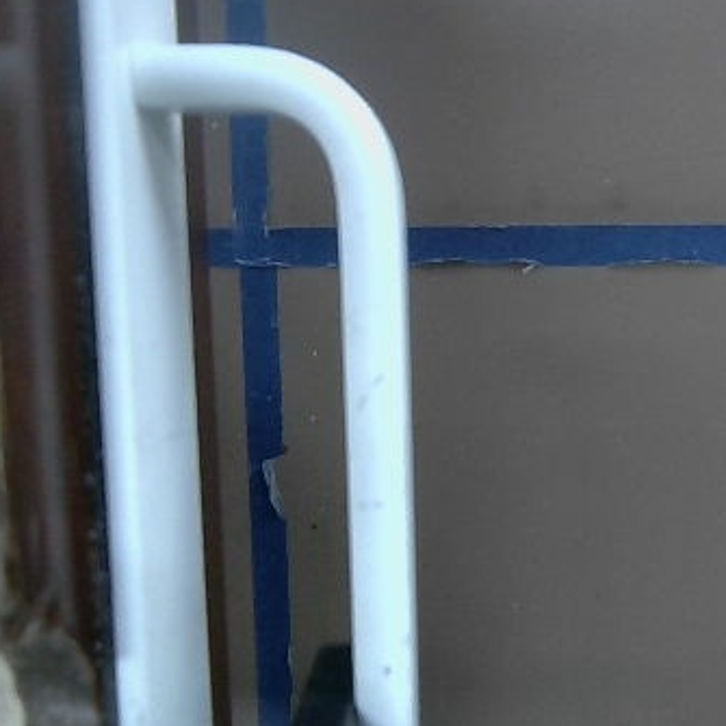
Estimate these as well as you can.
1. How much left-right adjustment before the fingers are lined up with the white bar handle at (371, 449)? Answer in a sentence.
Measured left/right from the fingertips, the white bar handle at (371, 449) sits 1 inch to the left.
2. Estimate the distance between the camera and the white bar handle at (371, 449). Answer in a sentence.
From the viewpoint of this photo, the white bar handle at (371, 449) is 6 inches away.
